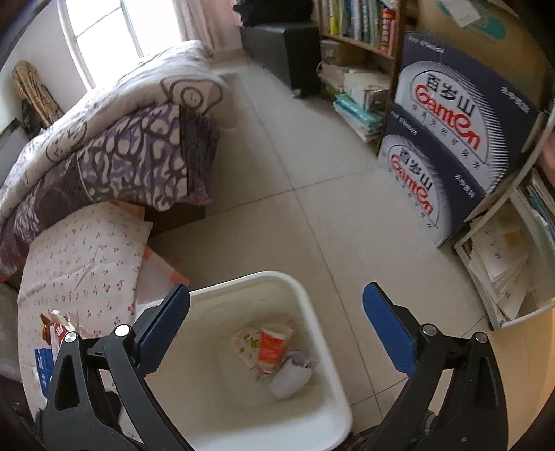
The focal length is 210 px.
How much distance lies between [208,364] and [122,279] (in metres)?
0.237

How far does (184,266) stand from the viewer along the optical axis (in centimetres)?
53.6

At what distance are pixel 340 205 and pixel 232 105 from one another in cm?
39.6

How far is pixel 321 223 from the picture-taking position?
56.3 cm

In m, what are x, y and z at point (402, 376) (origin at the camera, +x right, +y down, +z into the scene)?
(0.289, 0.346, 0.340)

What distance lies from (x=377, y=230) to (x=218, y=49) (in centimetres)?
222.7

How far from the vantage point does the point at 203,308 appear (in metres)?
0.252

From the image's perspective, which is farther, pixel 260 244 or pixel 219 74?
pixel 219 74

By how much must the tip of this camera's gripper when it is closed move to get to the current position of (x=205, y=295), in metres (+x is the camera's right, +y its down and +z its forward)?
(-0.084, 0.043, 0.100)

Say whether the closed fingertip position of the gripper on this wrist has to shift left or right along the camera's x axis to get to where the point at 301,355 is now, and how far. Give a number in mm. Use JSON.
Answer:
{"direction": "right", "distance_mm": 44}

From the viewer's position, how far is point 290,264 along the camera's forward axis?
0.514 meters

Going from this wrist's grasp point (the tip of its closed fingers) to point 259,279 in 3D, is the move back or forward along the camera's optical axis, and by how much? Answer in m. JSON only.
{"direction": "forward", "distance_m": 0.103}

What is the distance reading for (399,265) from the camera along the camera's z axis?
47.6cm

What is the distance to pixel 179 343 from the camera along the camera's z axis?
0.289 m

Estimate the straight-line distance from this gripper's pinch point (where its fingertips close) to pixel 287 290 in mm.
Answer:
110

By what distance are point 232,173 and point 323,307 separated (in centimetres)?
50.6

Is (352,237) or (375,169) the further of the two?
(375,169)

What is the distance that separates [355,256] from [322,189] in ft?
0.738

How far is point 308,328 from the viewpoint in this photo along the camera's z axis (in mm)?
197

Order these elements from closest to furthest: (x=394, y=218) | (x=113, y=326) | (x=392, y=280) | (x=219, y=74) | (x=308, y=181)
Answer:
(x=113, y=326), (x=392, y=280), (x=394, y=218), (x=308, y=181), (x=219, y=74)

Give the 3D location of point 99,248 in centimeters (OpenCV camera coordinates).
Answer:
(-31.5, 3.8, 27.8)

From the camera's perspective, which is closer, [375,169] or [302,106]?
[375,169]

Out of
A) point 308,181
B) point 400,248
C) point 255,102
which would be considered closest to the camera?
point 400,248

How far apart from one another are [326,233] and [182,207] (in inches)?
15.64

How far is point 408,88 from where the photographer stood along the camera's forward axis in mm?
383

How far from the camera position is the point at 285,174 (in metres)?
0.669

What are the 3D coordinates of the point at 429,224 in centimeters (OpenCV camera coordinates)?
(42.3, -0.6, 48.9)
